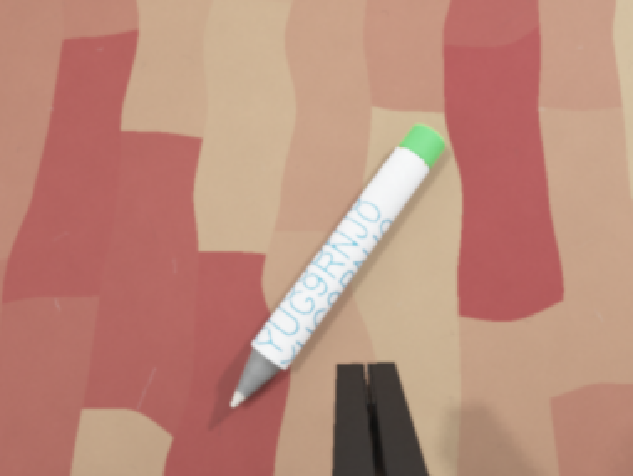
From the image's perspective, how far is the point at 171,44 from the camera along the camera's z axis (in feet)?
1.01

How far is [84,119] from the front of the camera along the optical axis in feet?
0.99

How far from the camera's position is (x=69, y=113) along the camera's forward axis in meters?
0.30

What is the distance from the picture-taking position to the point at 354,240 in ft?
0.86

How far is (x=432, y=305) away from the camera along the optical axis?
270 mm

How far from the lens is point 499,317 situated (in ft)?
0.88

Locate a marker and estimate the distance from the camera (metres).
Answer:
(340, 258), 0.260 metres

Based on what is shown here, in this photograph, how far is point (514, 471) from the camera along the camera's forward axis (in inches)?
10.00
